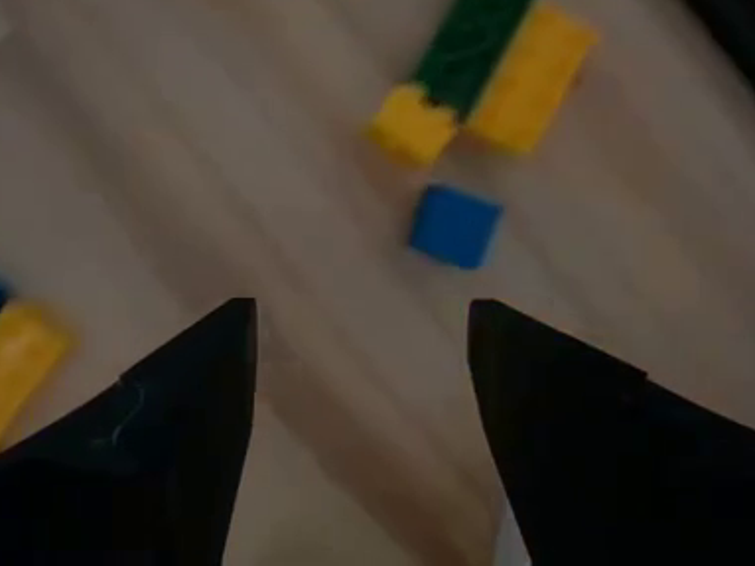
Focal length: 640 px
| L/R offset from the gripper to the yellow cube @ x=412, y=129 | Right 3 centimetres |
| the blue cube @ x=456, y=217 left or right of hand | Right |
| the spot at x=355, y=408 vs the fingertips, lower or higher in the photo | Lower |
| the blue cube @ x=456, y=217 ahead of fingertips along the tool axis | 16 centimetres |
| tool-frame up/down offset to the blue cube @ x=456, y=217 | Down 4 centimetres |
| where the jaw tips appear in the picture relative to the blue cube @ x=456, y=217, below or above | Below |
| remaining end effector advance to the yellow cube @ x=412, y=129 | 17 centimetres |
